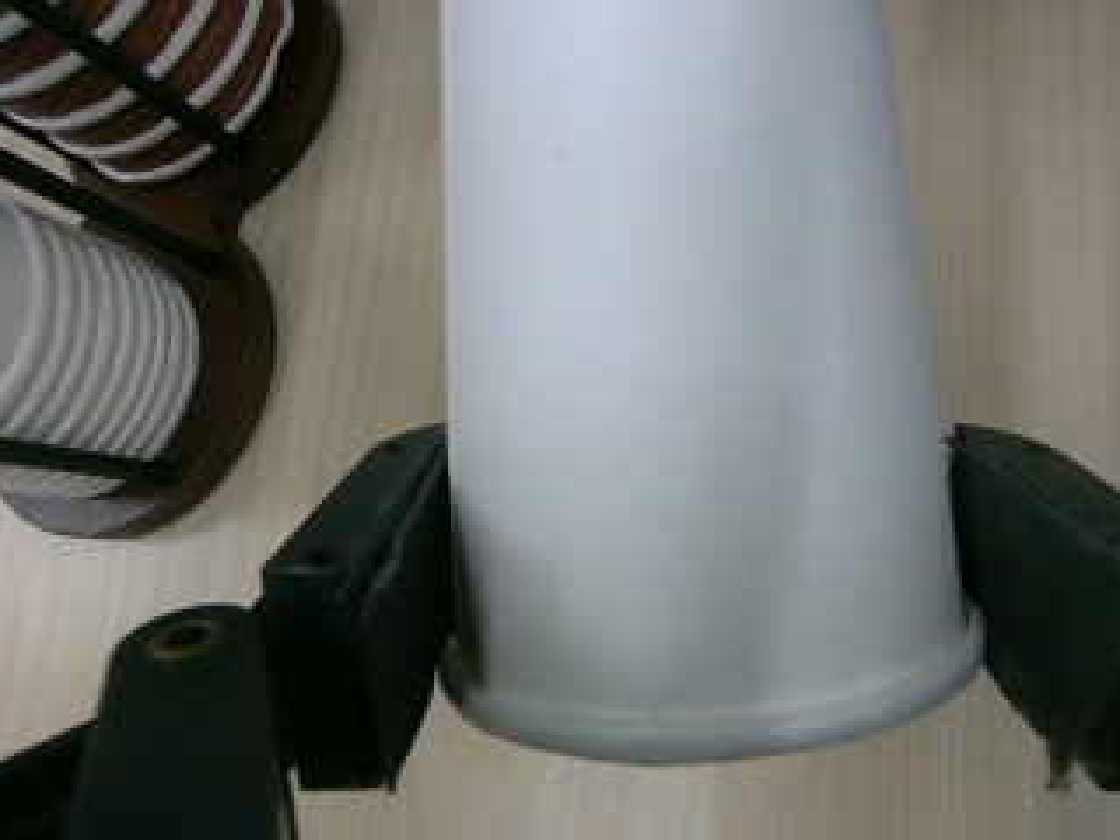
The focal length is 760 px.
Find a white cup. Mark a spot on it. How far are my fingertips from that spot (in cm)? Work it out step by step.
Where the fingertips would meet: pixel (708, 471), depth: about 11.4 cm
White cup: pixel (712, 614), depth: about 7.0 cm
Forward = object depth - fingertip depth = 7.0 - 11.4 = -4.4 cm
Right of the fingertips: about -0.3 cm
Down from the fingertips: about 1.0 cm
Distance = sqrt(forward^2 + right^2 + down^2) = sqrt((-4.4)^2 + (-0.3)^2 + 1.0^2) = 4.5 cm
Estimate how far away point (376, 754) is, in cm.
6.9
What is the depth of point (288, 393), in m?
0.23
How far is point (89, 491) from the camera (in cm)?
21.4
